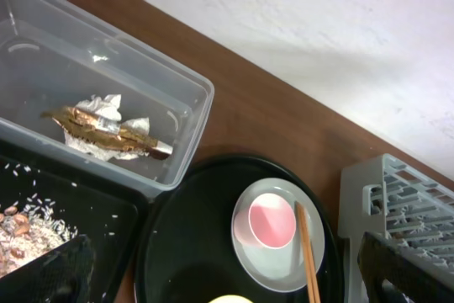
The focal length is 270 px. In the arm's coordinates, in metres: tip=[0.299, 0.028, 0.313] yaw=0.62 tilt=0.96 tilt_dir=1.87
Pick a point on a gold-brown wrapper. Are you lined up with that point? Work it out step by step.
Gold-brown wrapper: at (87, 126)
Spot straight below the gripper: (127, 270)
Error right in the picture ≈ -0.083 m
Error up in the picture ≈ 0.175 m
Picture right, in the arm's axes = (cos(yaw), sin(yaw)) = (cos(0.62), sin(0.62)) = (0.814, 0.581)
Picture up, in the arm's axes = (-sin(yaw), cos(yaw)) = (-0.581, 0.814)
Move = error right * picture right + error up * picture up = -0.083 * (0.814, 0.581) + 0.175 * (-0.581, 0.814) = (-0.169, 0.094) m
Target = tip + move = (0.299, 0.028) + (-0.169, 0.094) = (0.130, 0.122) m
Distance to move = sqrt((-0.169)^2 + 0.094^2) = 0.193 m
Lined up (within 0.02 m)? 0.193 >= 0.02, so no
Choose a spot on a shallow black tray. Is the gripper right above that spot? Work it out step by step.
Shallow black tray: at (190, 270)
Spot straight below the gripper: (127, 270)
Error right in the picture ≈ 0.091 m
Error up in the picture ≈ 0.002 m
Picture right, in the arm's axes = (cos(yaw), sin(yaw)) = (cos(0.62), sin(0.62)) = (0.814, 0.581)
Picture up, in the arm's axes = (-sin(yaw), cos(yaw)) = (-0.581, 0.814)
Move = error right * picture right + error up * picture up = 0.091 * (0.814, 0.581) + 0.002 * (-0.581, 0.814) = (0.073, 0.054) m
Target = tip + move = (0.299, 0.028) + (0.073, 0.054) = (0.372, 0.082) m
Distance to move = sqrt(0.073^2 + 0.054^2) = 0.091 m
Lined up (within 0.02 m)? 0.091 >= 0.02, so no
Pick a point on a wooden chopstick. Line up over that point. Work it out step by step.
Wooden chopstick: at (302, 221)
Spot straight below the gripper: (127, 270)
Error right in the picture ≈ 0.293 m
Error up in the picture ≈ 0.088 m
Picture right, in the arm's axes = (cos(yaw), sin(yaw)) = (cos(0.62), sin(0.62)) = (0.814, 0.581)
Picture up, in the arm's axes = (-sin(yaw), cos(yaw)) = (-0.581, 0.814)
Move = error right * picture right + error up * picture up = 0.293 * (0.814, 0.581) + 0.088 * (-0.581, 0.814) = (0.187, 0.242) m
Target = tip + move = (0.299, 0.028) + (0.187, 0.242) = (0.486, 0.270) m
Distance to move = sqrt(0.187^2 + 0.242^2) = 0.306 m
Lined up before moving (within 0.02 m)? 0.306 >= 0.02, so no
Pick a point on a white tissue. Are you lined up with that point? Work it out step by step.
White tissue: at (104, 108)
Spot straight below the gripper: (127, 270)
Error right in the picture ≈ -0.068 m
Error up in the picture ≈ 0.206 m
Picture right, in the arm's axes = (cos(yaw), sin(yaw)) = (cos(0.62), sin(0.62)) = (0.814, 0.581)
Picture up, in the arm's axes = (-sin(yaw), cos(yaw)) = (-0.581, 0.814)
Move = error right * picture right + error up * picture up = -0.068 * (0.814, 0.581) + 0.206 * (-0.581, 0.814) = (-0.175, 0.128) m
Target = tip + move = (0.299, 0.028) + (-0.175, 0.128) = (0.124, 0.156) m
Distance to move = sqrt((-0.175)^2 + 0.128^2) = 0.217 m
Lined up (within 0.02 m)? 0.217 >= 0.02, so no
